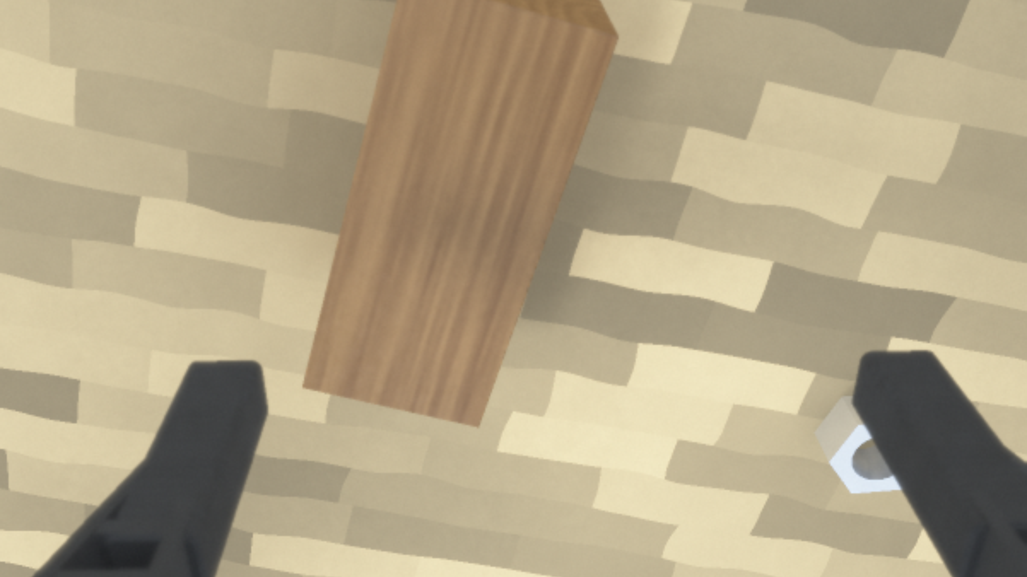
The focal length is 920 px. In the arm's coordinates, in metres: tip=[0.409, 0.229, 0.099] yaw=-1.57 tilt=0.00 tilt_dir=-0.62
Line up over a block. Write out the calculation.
Block: at (457, 178)
Spot straight below the gripper: (534, 194)
Gap right in the image ≈ -0.016 m
Gap up in the image ≈ 0.004 m
Image right, in the arm's axes = (cos(yaw), sin(yaw)) = (cos(-1.57), sin(-1.57)) = (0.001, -1.000)
Image up, in the arm's axes = (-sin(yaw), cos(yaw)) = (1.000, 0.001)
Move = gap right × image right + gap up × image up = -0.016 × (0.001, -1.000) + 0.004 × (1.000, 0.001) = (0.004, 0.016) m
Target = tip + move = (0.409, 0.229) + (0.004, 0.016) = (0.413, 0.245) m
Length of the move = √(0.004² + 0.016²) = 0.016 m
Lined up already (within 0.02 m)? 0.016 < 0.02, so yes
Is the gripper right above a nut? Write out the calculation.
Nut: at (841, 446)
Spot straight below the gripper: (534, 194)
Gap right in the image ≈ 0.091 m
Gap up in the image ≈ -0.100 m
Image right, in the arm's axes = (cos(yaw), sin(yaw)) = (cos(-1.57), sin(-1.57)) = (0.001, -1.000)
Image up, in the arm's axes = (-sin(yaw), cos(yaw)) = (1.000, 0.001)
Move = gap right × image right + gap up × image up = 0.091 × (0.001, -1.000) + (-0.100) × (1.000, 0.001) = (-0.100, -0.091) m
Target = tip + move = (0.409, 0.229) + (-0.100, -0.091) = (0.309, 0.138) m
Length of the move = √((-0.100)² + (-0.091)²) = 0.135 m
Lined up (within 0.02 m)? 0.135 ≥ 0.02, so no
